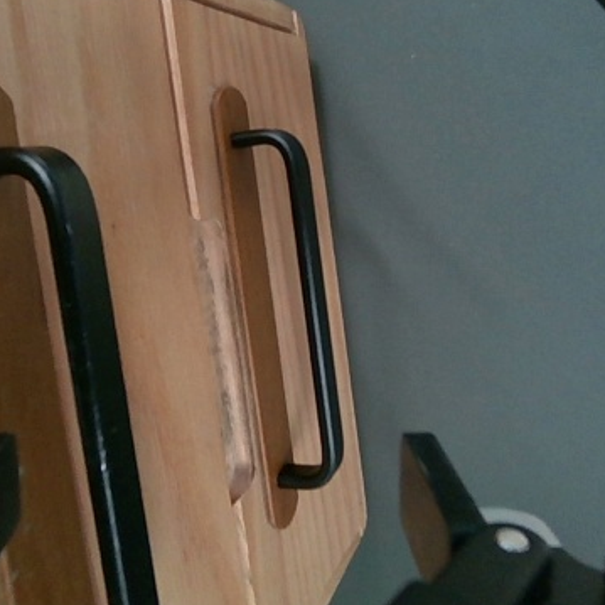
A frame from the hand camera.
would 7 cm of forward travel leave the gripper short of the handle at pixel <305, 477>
yes
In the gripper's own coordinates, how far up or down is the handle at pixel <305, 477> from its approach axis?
down by 8.6 cm
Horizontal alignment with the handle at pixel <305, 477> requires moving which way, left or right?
right
